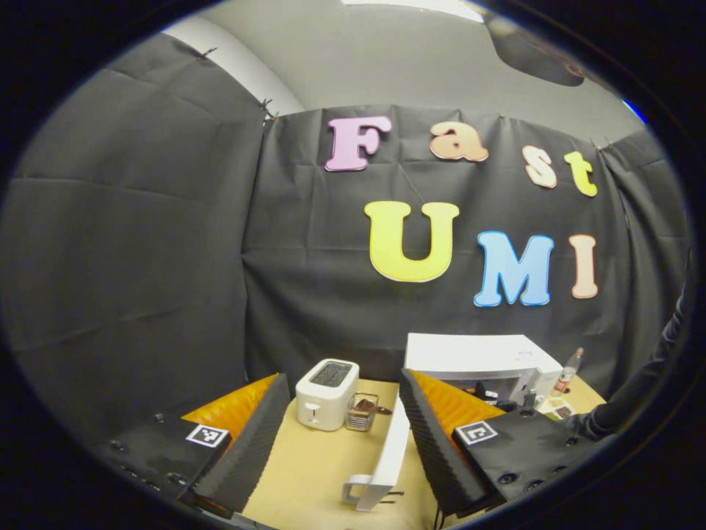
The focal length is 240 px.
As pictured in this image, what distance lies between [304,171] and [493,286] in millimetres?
956

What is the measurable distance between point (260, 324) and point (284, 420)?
0.459 metres

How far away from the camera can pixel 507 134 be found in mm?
794

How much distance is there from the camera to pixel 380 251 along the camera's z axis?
863 mm

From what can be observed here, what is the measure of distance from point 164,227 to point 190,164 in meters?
0.278

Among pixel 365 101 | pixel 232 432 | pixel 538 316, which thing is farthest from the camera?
pixel 365 101

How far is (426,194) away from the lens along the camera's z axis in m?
0.870

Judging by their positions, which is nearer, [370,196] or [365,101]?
[370,196]

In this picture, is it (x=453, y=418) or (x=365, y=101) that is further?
(x=365, y=101)

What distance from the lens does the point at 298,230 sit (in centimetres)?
90.2

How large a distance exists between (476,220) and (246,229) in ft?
3.086

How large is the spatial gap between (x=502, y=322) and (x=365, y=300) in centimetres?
57.9

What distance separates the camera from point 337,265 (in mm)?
867

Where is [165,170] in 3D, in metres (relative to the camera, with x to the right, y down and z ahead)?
(-0.589, -0.348, 0.507)

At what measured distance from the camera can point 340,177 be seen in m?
0.927

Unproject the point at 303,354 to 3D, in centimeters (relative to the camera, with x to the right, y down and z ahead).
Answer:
(-20.0, 41.5, 88.3)

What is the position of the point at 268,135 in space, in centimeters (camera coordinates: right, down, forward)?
(-41.8, -74.5, 96.5)

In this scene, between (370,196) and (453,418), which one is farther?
(370,196)

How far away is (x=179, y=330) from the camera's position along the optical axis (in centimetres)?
57.7

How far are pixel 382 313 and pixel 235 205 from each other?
75.2 cm

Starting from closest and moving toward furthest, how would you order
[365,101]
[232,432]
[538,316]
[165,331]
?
[232,432] → [165,331] → [538,316] → [365,101]

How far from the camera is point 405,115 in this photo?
0.912 m

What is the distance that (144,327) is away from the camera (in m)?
0.454
